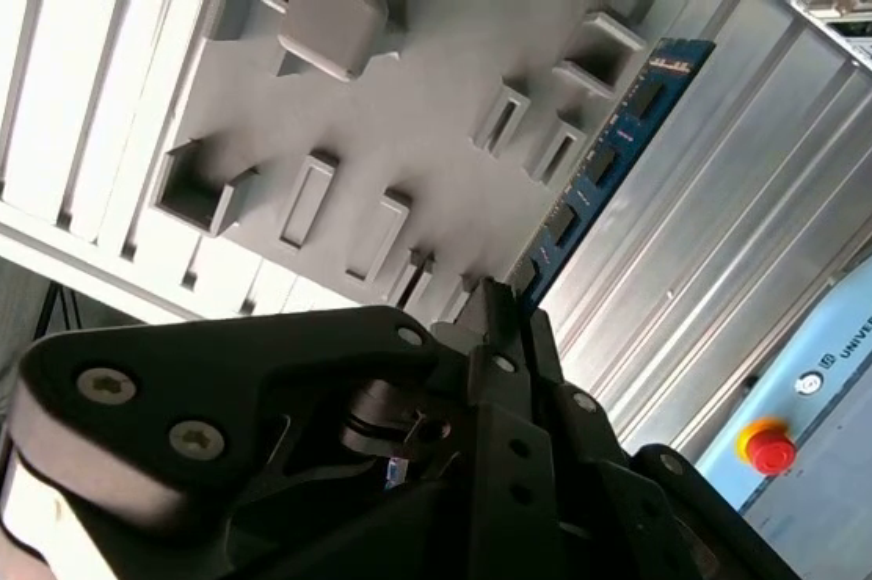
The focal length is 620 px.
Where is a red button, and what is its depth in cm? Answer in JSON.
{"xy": [769, 447], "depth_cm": 39.7}
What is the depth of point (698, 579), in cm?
8.6
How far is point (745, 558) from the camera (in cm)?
10.5
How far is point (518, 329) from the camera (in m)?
0.149
